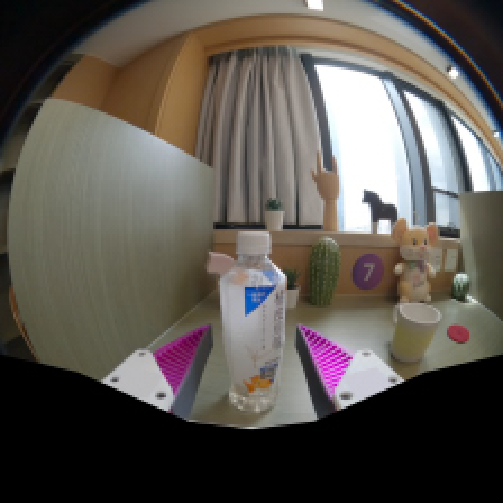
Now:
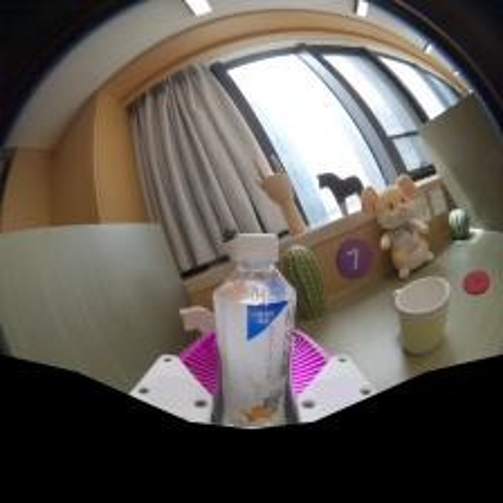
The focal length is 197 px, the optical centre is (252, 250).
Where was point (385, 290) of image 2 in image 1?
[384, 308]
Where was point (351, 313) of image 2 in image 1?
[352, 313]
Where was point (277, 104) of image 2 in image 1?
[348, 113]
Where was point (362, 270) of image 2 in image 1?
[371, 284]
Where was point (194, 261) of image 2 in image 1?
[224, 217]
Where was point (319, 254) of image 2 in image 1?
[343, 255]
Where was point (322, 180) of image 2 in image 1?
[366, 196]
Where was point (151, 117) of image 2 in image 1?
[231, 75]
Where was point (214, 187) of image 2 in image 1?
[269, 160]
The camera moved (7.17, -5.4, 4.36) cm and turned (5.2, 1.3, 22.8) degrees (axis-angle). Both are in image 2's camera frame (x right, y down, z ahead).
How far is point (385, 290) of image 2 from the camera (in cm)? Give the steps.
Same point in image 1: (384, 308)
Lens distortion: too large to triangulate
Estimated depth ≈ 40.1 cm
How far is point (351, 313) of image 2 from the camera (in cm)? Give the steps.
Same point in image 1: (352, 313)
Lens distortion: too large to triangulate
Estimated depth ≈ 39.7 cm
